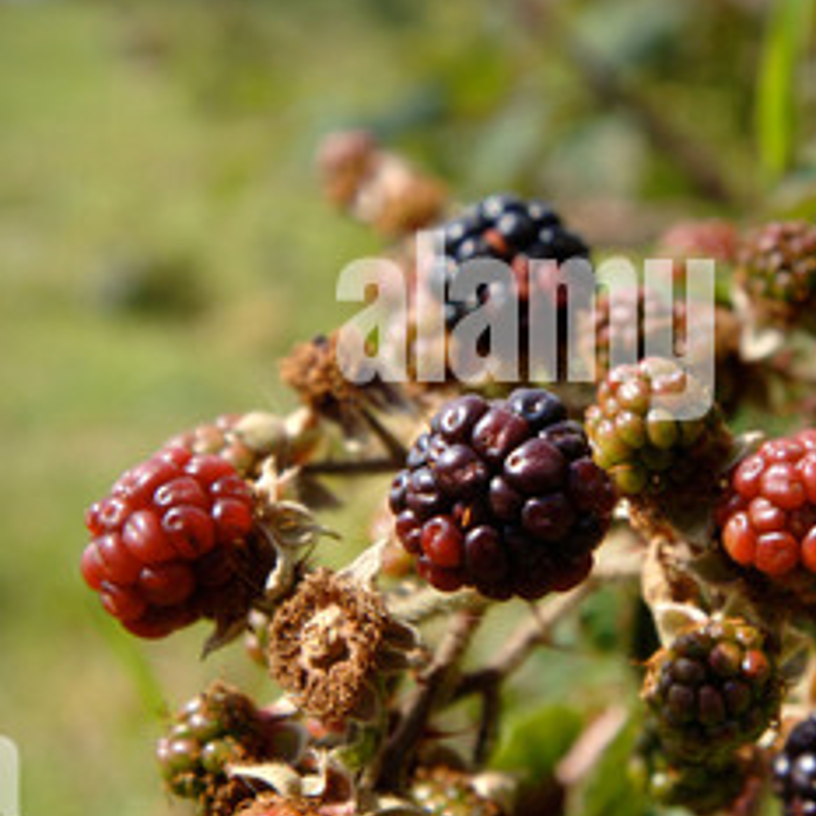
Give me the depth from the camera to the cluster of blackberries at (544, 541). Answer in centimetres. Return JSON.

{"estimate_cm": 17.9}

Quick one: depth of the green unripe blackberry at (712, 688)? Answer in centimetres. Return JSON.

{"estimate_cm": 18.3}

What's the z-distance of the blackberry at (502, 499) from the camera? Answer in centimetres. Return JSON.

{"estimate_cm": 17.9}

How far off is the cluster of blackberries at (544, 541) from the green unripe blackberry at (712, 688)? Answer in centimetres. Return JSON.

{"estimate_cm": 1.9}

